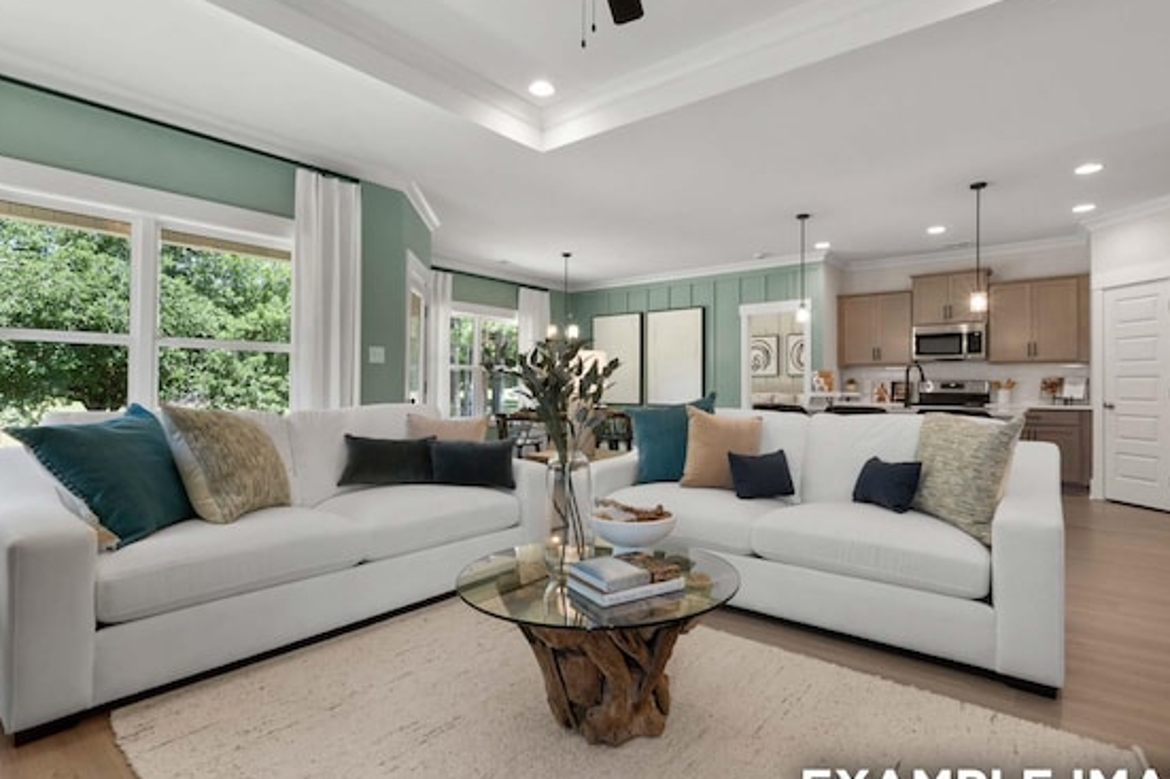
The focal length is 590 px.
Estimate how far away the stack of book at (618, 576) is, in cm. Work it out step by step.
Edges: (566, 588), (679, 567)
True span ~ 33.0 cm
Span in pixels = sqrt((679 - 566)**2 + (588 - 567)**2) = 115 px
Distance from the camera = focal length * true span / span in pixels = 590 * 33.0 / 115 = 169.3 cm
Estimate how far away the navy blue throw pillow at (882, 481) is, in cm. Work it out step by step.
Edges: (858, 474), (918, 489)
True span ~ 28.5 cm
Span in pixels = sqrt((918 - 858)**2 + (489 - 474)**2) = 62 px
Distance from the camera = focal length * true span / span in pixels = 590 * 28.5 / 62 = 271.2 cm
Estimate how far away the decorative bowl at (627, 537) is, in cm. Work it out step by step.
Edges: (590, 524), (676, 524)
True span ~ 29.7 cm
Span in pixels = 676 - 590 = 86 px
Distance from the camera = focal length * true span / span in pixels = 590 * 29.7 / 86 = 203.8 cm
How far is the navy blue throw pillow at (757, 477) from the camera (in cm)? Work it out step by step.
Edges: (730, 474), (791, 474)
True span ~ 32.2 cm
Span in pixels = 791 - 730 = 61 px
Distance from the camera = focal length * true span / span in pixels = 590 * 32.2 / 61 = 311.4 cm
